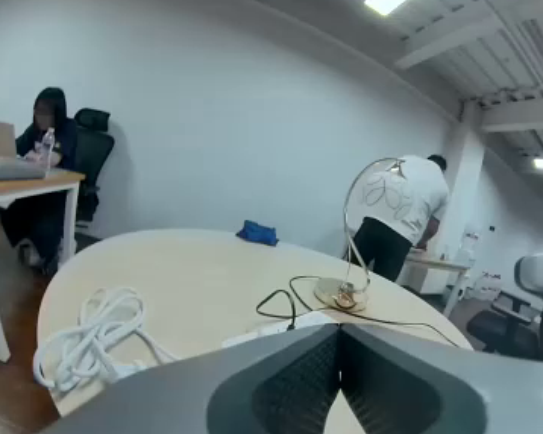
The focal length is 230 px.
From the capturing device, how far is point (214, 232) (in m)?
0.860

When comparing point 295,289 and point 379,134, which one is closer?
point 295,289

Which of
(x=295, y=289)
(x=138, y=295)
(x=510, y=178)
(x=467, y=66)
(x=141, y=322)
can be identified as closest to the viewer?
(x=141, y=322)

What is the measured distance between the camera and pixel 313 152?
1.770 m

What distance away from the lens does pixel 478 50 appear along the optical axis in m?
1.182

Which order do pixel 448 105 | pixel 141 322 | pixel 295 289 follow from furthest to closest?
1. pixel 448 105
2. pixel 295 289
3. pixel 141 322

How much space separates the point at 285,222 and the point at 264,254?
108.9 centimetres

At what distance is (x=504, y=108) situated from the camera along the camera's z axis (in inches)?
59.88

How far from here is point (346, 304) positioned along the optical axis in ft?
1.581

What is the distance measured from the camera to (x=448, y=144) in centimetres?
194.9

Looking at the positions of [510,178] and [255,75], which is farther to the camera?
[510,178]

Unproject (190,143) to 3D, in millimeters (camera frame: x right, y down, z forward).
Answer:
(-582, -506, 1613)

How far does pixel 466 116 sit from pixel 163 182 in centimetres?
303.9

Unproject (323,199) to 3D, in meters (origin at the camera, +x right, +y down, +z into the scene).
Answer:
(0.427, -0.147, 1.865)

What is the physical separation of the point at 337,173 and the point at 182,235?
1.444 m

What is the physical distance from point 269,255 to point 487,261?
3776 millimetres

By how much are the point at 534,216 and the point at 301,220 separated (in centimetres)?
478.7

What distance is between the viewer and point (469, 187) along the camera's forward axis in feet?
6.352

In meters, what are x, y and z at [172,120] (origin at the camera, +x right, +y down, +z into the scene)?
(-0.715, -0.655, 1.562)

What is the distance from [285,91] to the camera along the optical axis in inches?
64.61

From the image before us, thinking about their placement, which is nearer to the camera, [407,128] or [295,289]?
[295,289]

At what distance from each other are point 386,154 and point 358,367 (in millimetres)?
2152

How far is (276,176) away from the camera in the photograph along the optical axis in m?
1.765
